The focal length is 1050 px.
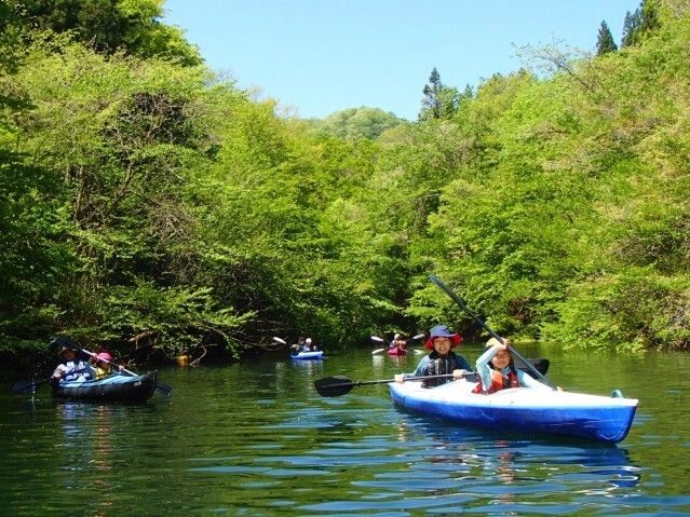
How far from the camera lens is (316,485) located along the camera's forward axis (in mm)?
8633

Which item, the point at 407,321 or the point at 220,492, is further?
the point at 407,321

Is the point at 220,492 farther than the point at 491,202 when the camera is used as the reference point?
No

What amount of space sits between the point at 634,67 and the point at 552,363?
1570 cm

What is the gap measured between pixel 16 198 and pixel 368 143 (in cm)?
5393

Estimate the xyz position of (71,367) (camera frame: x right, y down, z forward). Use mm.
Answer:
(-4868, 1944, 18721)

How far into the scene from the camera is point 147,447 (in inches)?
450

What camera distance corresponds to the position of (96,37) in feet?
143

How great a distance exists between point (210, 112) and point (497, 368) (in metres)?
21.3

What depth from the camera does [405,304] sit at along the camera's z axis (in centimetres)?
5097

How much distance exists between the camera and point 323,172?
6266 cm

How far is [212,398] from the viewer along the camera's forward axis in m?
17.7

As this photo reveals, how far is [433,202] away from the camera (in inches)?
2024

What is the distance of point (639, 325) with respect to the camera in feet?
96.7

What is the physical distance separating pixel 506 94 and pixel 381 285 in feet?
81.9

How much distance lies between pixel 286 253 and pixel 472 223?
37.1 feet

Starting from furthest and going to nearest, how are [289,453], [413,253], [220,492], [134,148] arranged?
[413,253]
[134,148]
[289,453]
[220,492]

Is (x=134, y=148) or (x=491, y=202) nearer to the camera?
(x=134, y=148)

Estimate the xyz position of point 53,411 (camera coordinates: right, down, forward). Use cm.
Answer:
(-449, 236, 1617)

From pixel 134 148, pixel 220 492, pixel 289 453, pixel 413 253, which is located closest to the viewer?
pixel 220 492

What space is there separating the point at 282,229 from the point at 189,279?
333 inches

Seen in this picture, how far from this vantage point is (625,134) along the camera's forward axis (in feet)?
114

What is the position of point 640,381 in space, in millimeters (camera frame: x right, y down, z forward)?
(5180, 2155, 18388)
